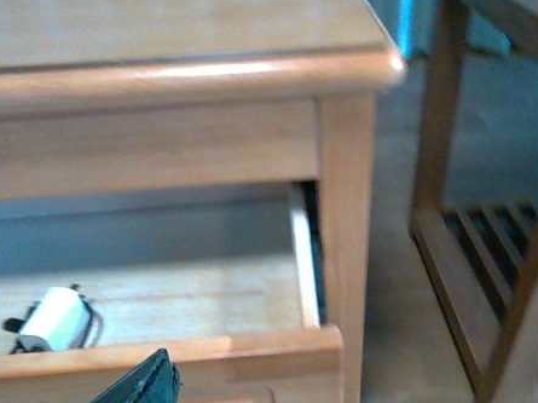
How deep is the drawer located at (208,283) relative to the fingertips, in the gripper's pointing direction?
27.7 centimeters.
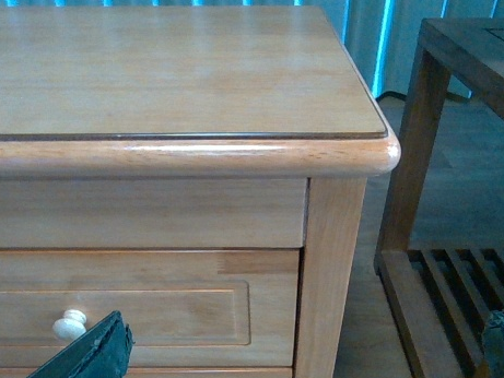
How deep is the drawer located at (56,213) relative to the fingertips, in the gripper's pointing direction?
17.8 centimeters.
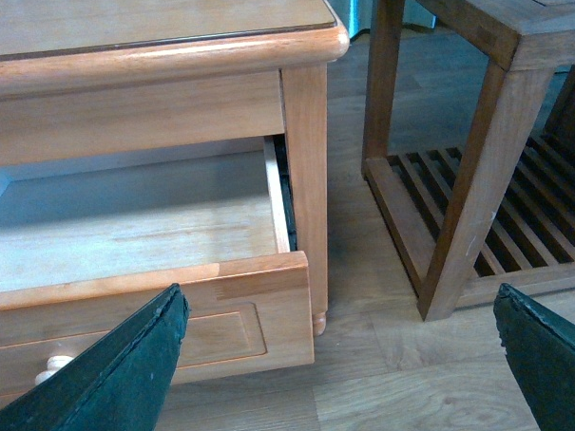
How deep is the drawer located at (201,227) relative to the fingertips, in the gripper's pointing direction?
27.0 centimeters.
